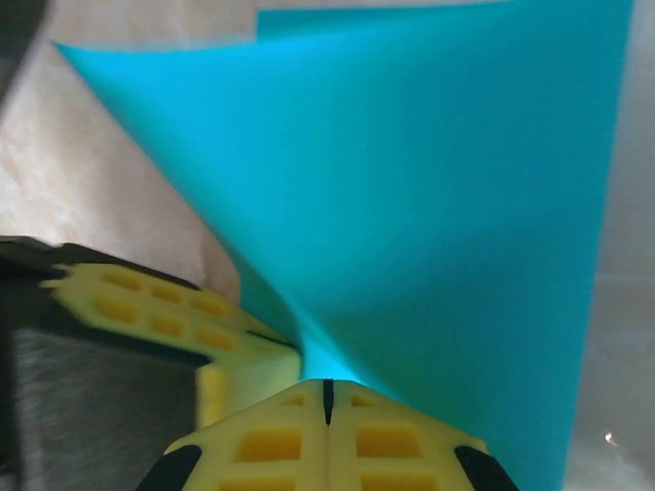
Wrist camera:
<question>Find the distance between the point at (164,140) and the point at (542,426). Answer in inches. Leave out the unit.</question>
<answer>5.3</answer>
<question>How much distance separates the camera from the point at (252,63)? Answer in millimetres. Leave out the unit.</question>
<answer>106</answer>
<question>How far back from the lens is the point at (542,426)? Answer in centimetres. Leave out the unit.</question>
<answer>8.4</answer>
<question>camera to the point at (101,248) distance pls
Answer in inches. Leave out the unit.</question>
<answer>6.9</answer>
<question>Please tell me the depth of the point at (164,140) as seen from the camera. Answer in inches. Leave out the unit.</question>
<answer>5.3</answer>
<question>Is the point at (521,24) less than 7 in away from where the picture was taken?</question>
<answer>yes</answer>
